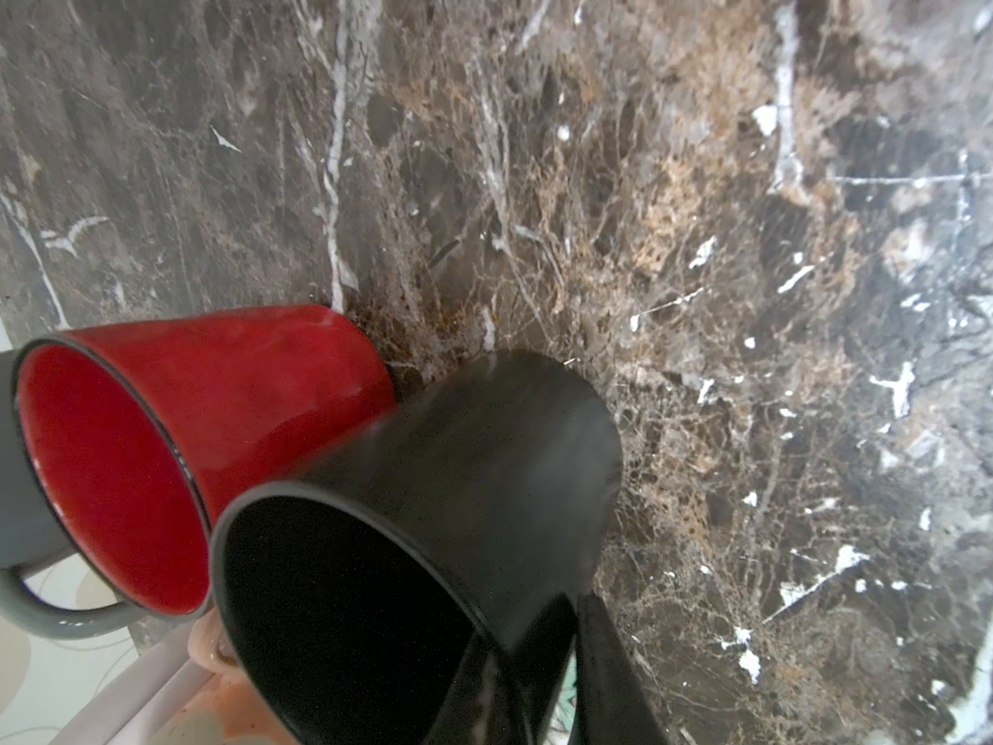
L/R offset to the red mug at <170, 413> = left 0.096 m
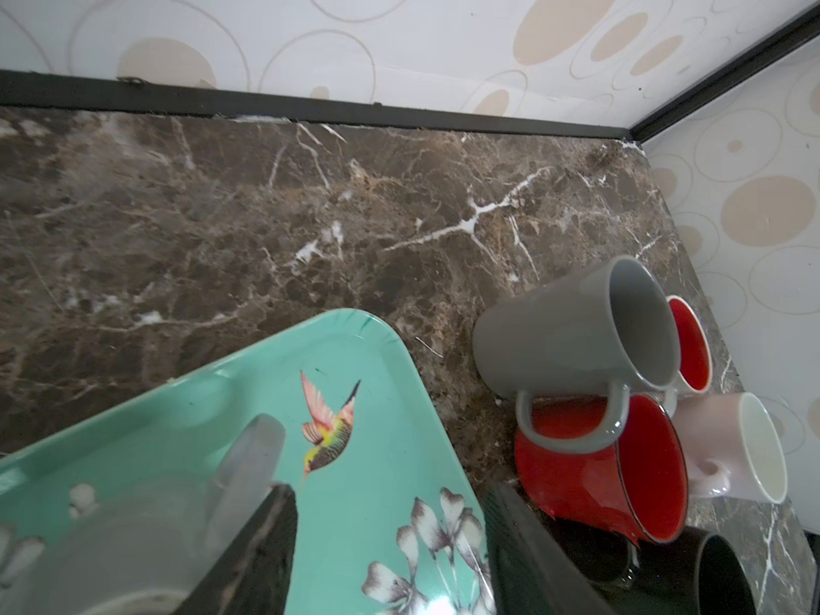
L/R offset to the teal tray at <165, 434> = left 0.109 m
